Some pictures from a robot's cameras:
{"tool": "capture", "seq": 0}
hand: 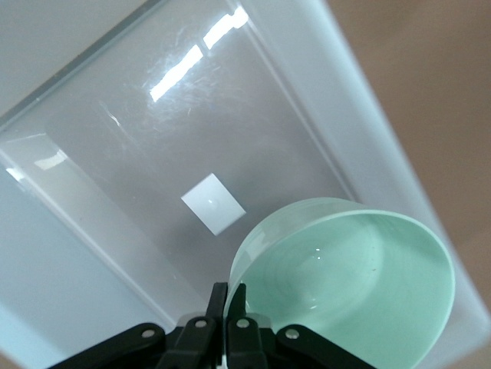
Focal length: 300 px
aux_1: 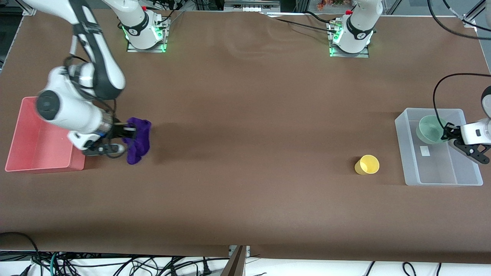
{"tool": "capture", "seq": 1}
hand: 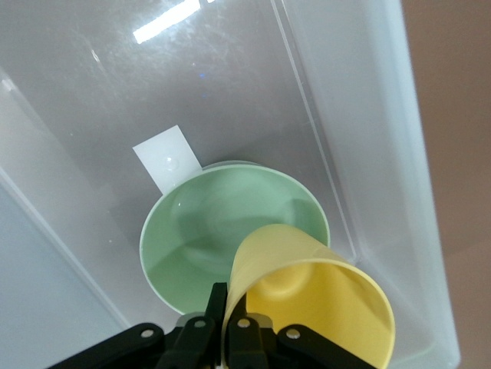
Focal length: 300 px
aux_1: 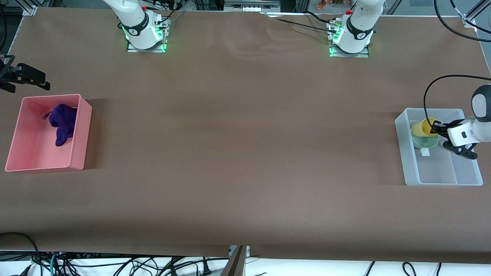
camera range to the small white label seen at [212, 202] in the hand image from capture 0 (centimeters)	26
